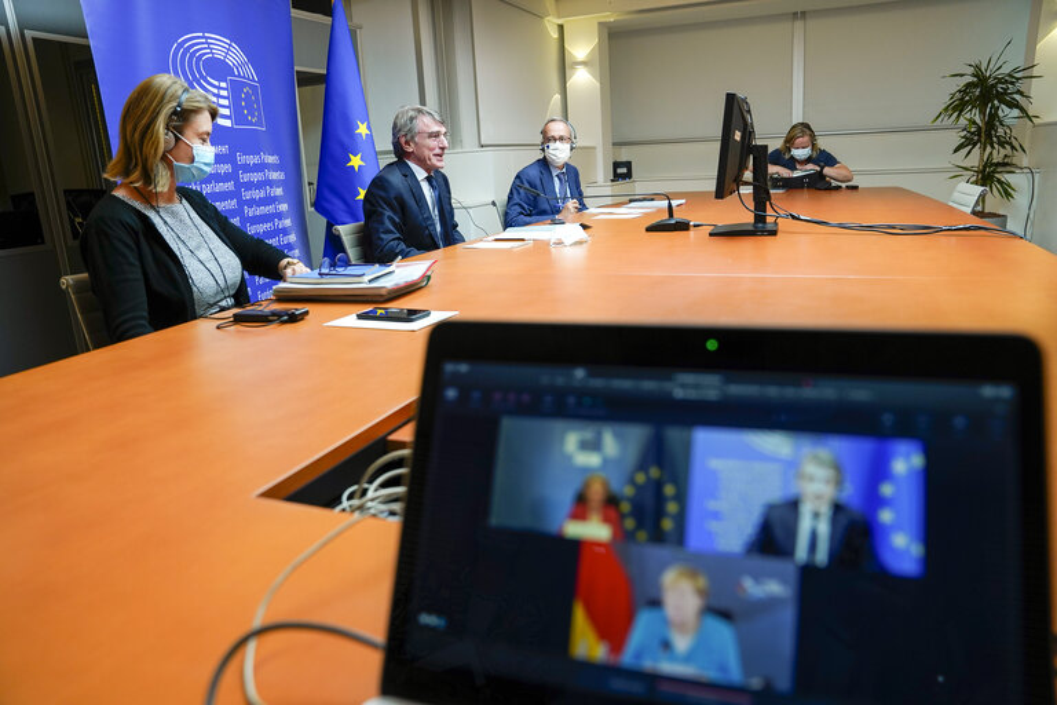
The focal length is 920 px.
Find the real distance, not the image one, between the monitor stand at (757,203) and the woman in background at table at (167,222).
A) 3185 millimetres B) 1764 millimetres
B
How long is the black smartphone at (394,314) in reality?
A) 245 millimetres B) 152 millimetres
B
